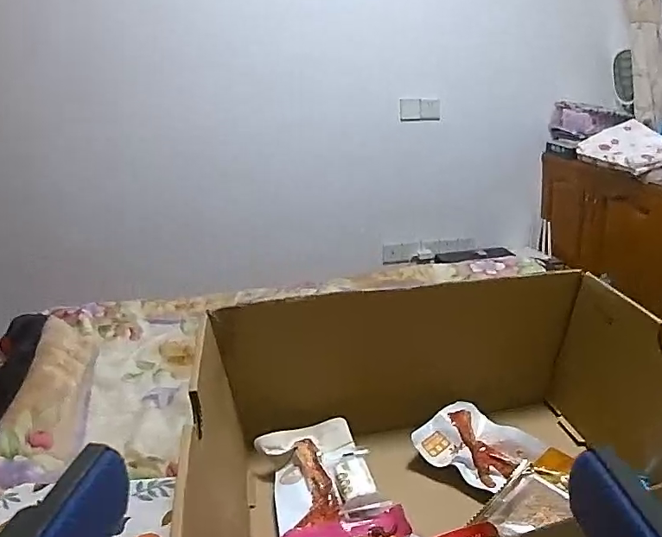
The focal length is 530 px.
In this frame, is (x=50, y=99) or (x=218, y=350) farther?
(x=50, y=99)

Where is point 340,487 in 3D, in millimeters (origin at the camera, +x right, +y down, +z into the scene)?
(6, 143, 327)

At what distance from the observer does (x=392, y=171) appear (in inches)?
84.30

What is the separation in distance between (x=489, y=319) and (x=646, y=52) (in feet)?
6.37

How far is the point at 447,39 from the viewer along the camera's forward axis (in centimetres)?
198.9

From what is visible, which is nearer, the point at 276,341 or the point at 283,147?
the point at 276,341

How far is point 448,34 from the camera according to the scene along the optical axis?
198.4 centimetres

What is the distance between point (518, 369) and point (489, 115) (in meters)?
1.93

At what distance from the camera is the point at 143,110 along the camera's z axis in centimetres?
186.9

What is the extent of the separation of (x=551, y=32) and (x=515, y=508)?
7.503 ft

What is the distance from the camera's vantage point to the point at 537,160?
2231mm

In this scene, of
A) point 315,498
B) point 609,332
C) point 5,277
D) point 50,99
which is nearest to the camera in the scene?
point 315,498

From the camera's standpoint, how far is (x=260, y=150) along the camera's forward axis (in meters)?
2.01

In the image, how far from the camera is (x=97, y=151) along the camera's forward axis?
188.1 cm

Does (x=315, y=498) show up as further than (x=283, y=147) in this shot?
No

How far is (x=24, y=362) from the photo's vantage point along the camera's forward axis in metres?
0.93

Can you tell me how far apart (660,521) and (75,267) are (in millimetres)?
2232

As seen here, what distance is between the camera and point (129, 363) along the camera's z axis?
107.4 cm

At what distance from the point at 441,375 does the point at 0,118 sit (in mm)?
2051

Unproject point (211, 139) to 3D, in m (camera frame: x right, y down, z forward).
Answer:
(-0.458, -0.496, 1.960)

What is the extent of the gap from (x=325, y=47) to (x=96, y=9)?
2.955 feet

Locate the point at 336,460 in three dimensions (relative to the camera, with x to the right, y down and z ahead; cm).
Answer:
(0.3, 13.4, 35.4)

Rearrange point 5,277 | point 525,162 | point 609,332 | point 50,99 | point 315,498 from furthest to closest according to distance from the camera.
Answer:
point 525,162 → point 5,277 → point 50,99 → point 609,332 → point 315,498
